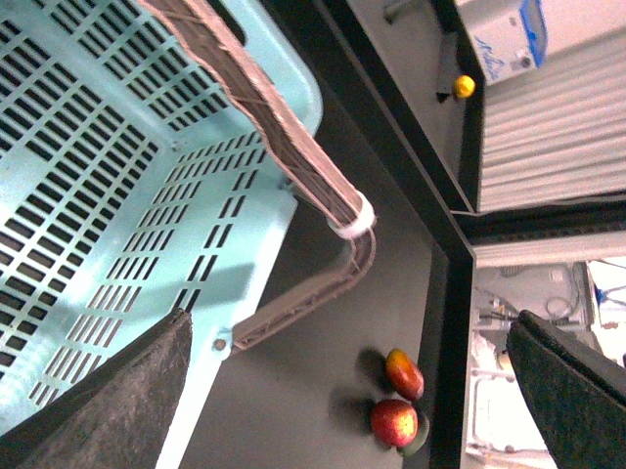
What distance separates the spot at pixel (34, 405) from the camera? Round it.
31 centimetres
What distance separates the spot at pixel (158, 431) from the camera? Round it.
9 centimetres
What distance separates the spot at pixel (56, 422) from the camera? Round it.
6 centimetres
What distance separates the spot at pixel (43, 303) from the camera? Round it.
34 centimetres
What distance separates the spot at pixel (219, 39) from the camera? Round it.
14 centimetres
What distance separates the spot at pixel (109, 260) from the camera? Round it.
38 centimetres
